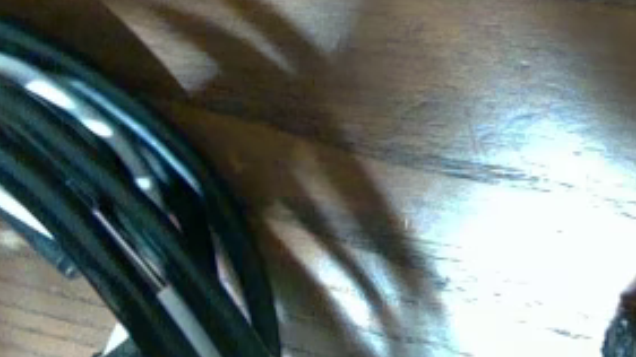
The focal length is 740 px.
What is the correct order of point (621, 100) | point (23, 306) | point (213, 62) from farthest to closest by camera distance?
point (23, 306) → point (213, 62) → point (621, 100)

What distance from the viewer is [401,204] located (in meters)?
0.097

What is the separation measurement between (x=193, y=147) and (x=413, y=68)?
3.6 cm

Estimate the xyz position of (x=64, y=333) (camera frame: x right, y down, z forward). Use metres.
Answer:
(-0.046, 0.028, 0.141)

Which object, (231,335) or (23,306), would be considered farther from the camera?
(23,306)

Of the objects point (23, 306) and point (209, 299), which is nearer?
point (209, 299)

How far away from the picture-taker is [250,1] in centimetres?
9.3

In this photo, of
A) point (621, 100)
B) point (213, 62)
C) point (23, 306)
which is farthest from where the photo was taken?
point (23, 306)

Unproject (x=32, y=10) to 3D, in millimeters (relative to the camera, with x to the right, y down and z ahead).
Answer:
(-41, -25, 109)

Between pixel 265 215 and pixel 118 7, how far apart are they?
3.6cm

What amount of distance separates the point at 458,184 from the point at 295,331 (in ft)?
0.129

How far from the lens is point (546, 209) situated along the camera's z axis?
0.292ft

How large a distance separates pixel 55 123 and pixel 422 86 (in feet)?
0.163

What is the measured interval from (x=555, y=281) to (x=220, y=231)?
4.7 cm

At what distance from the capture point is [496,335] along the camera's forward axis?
0.101 meters

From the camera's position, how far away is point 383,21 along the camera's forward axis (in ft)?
0.284

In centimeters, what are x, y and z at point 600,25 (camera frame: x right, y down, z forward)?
(3.1, -1.6, 7.6)

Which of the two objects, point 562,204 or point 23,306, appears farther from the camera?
point 23,306

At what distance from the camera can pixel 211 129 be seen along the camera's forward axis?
0.346 ft

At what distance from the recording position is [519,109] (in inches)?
3.33

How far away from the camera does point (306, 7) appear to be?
9.0 centimetres

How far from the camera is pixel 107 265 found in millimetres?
95
